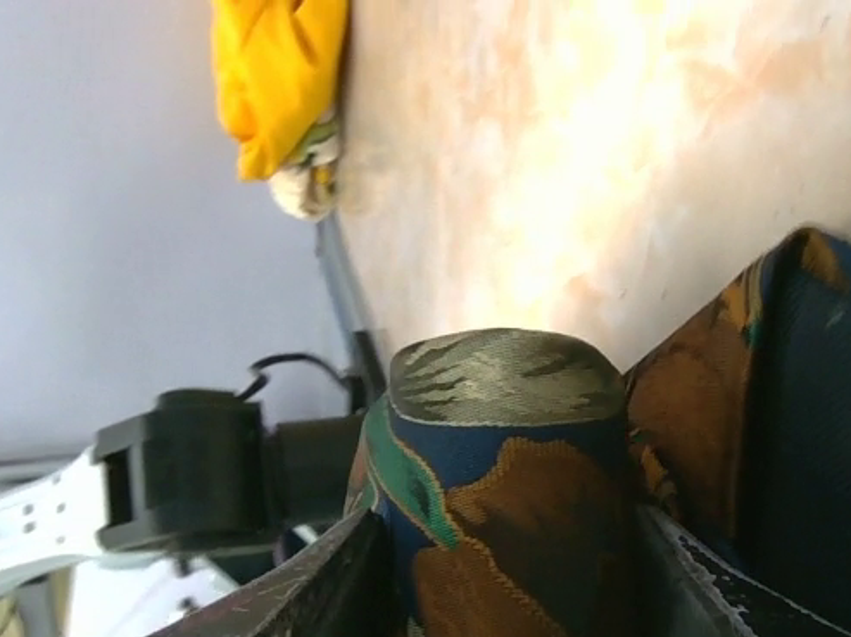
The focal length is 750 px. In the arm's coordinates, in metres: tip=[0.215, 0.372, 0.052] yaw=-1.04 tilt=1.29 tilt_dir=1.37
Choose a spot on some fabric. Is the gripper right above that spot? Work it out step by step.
Fabric: pixel (277, 35)
Going straight down, the gripper lands at: (683, 501)
Gap right in the picture ≈ -0.365 m
Gap up in the picture ≈ 0.194 m
Picture right, in the arm's axes = (cos(yaw), sin(yaw)) = (cos(-1.04), sin(-1.04)) = (0.506, -0.862)
Picture up, in the arm's axes = (-sin(yaw), cos(yaw)) = (0.862, 0.506)
Move = gap right * picture right + gap up * picture up = -0.365 * (0.506, -0.862) + 0.194 * (0.862, 0.506) = (-0.017, 0.413) m
Goal = tip + move = (0.215, 0.372) + (-0.017, 0.413) = (0.198, 0.785) m
Length of the move = sqrt((-0.017)^2 + 0.413^2) = 0.413 m
Lined up (within 0.02 m)? 0.413 >= 0.02, so no
